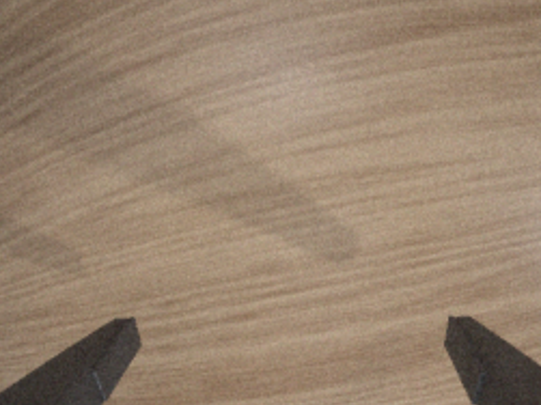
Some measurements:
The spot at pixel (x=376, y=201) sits 0.118 metres from the camera.
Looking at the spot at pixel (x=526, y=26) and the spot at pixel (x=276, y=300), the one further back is the spot at pixel (x=276, y=300).
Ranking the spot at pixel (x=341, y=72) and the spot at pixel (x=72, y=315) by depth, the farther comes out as the spot at pixel (x=72, y=315).
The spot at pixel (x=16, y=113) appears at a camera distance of 0.116 metres.
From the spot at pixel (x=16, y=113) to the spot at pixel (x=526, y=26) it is 0.166 metres.
